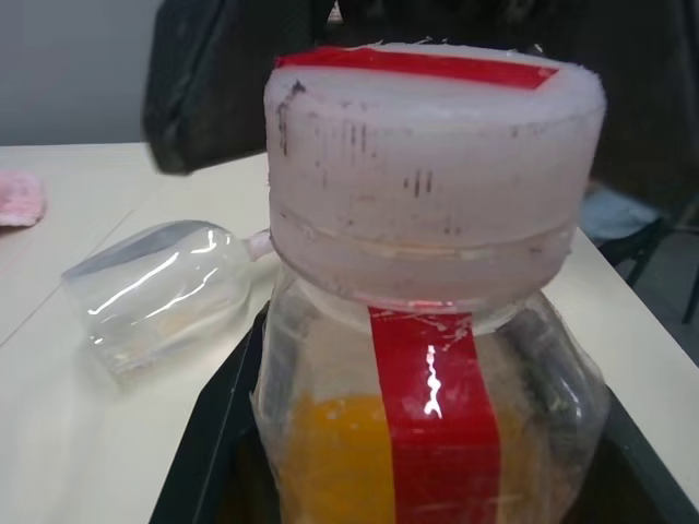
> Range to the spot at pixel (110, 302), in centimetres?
20.9cm
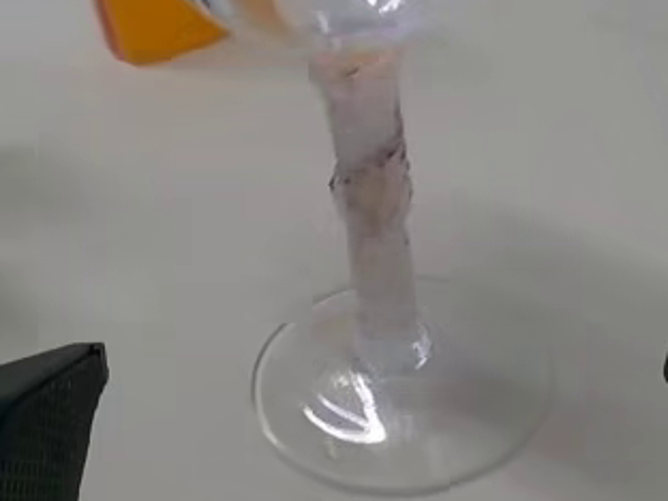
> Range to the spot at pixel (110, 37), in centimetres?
37.9cm
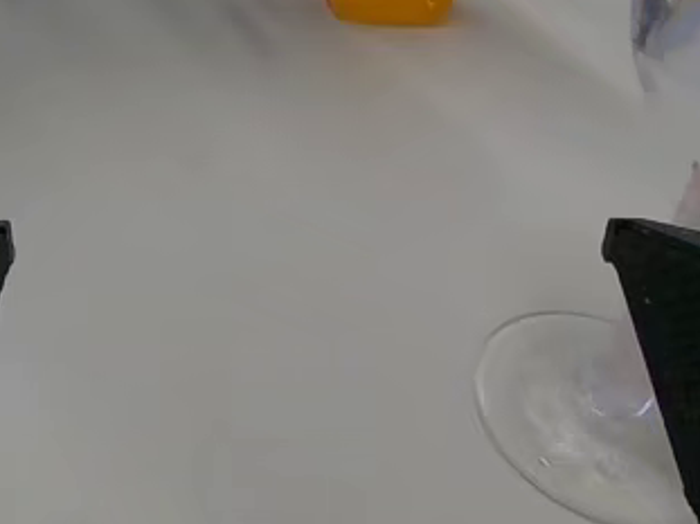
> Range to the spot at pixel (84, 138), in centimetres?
29.1cm
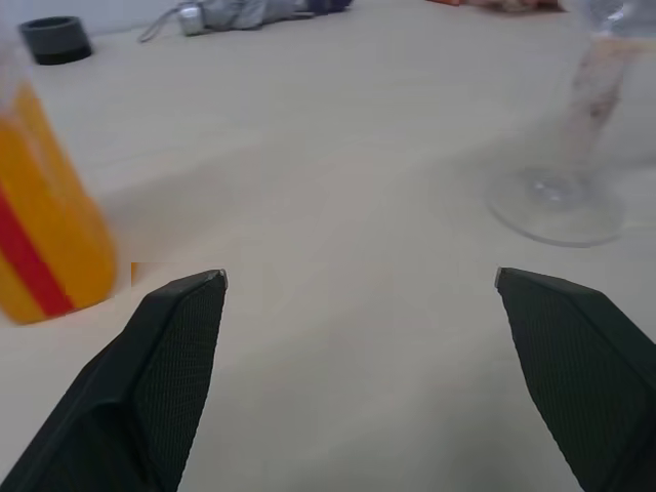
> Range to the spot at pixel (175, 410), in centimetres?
6.9cm
